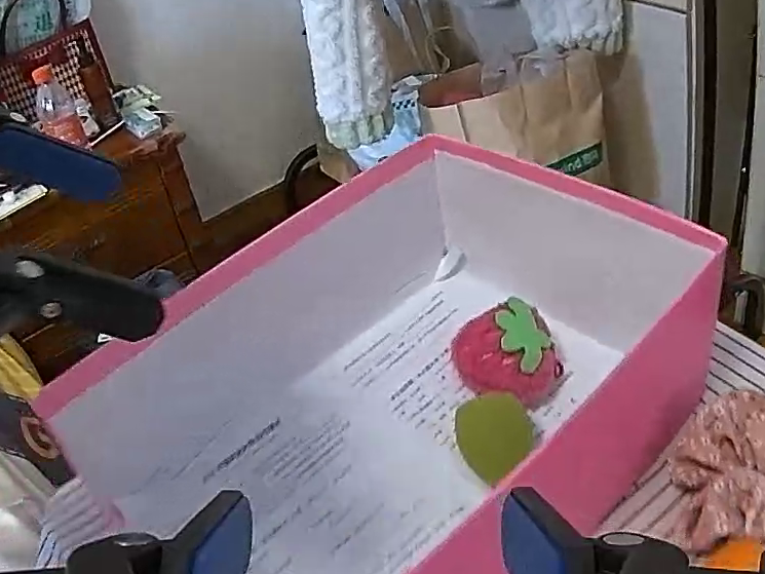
The distance between the lens and the strawberry toy @ column 506, row 349 is 41.0 cm.
The strawberry toy @ column 506, row 349 is roughly 5.5 cm across.
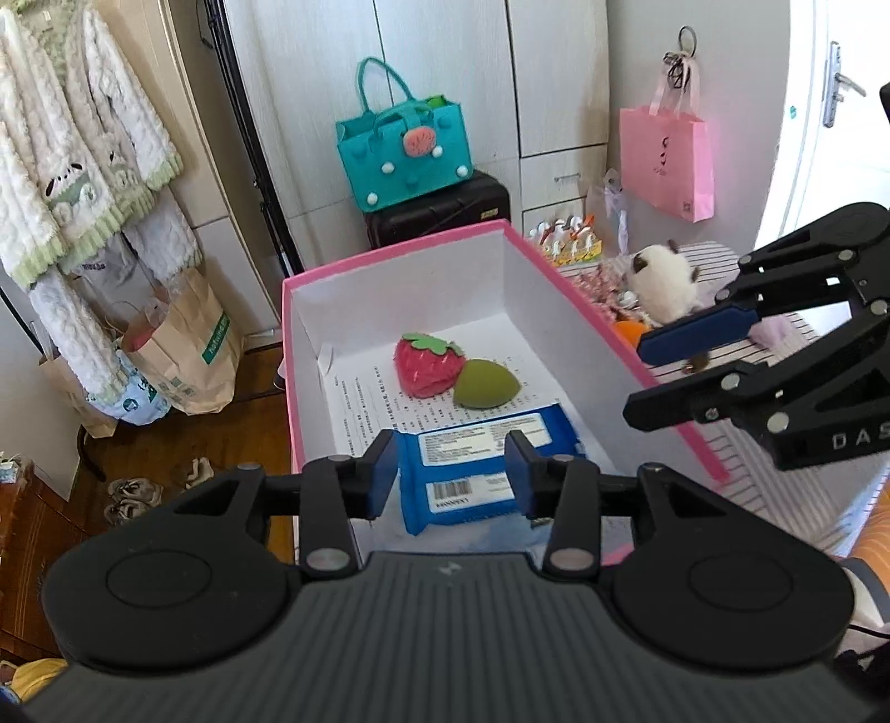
The distance between the lens and the teal bag is 84.8 cm.
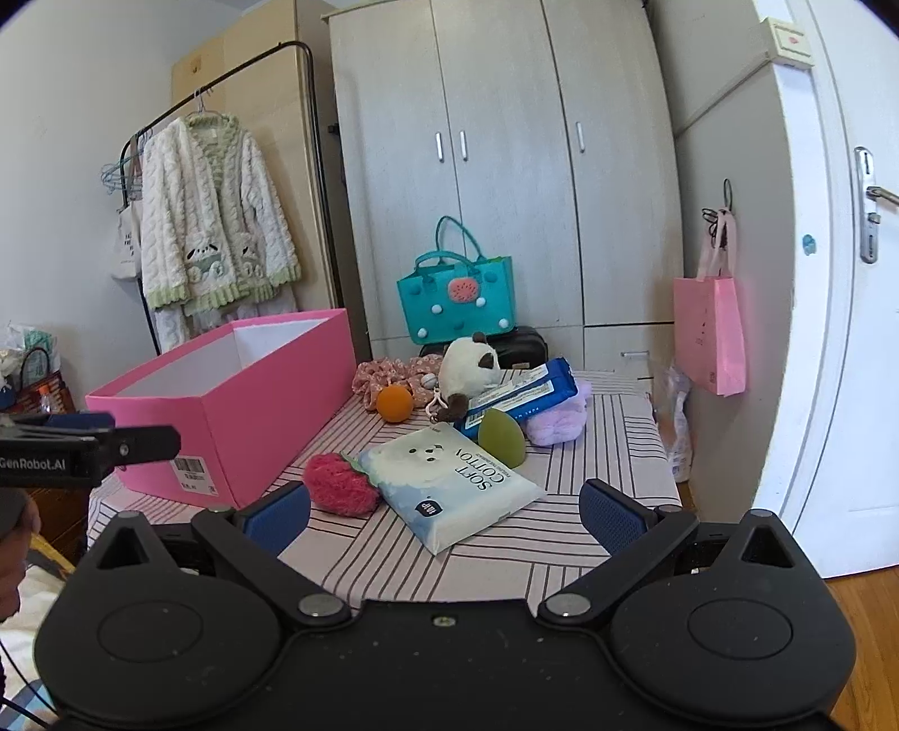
The distance between the lens and the teal bag is 108.2 cm.
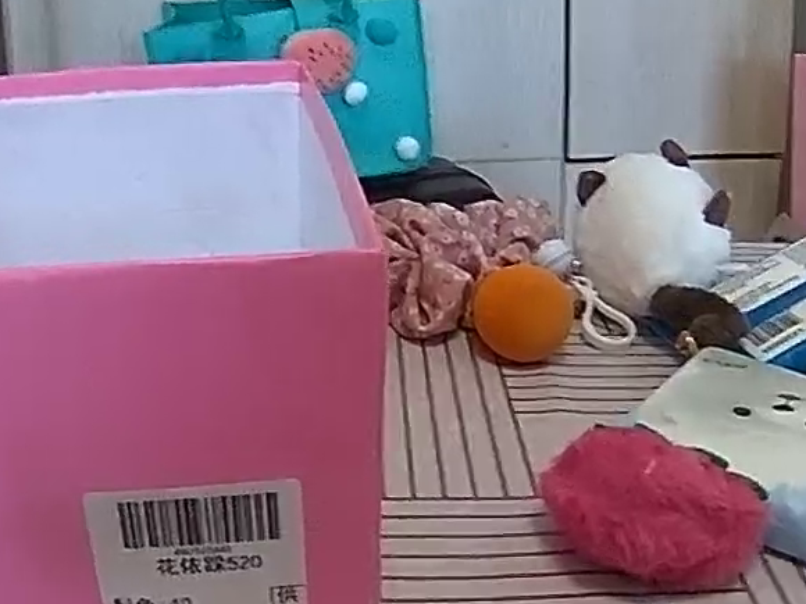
The distance between the lens and the teal bag is 106.9 cm.
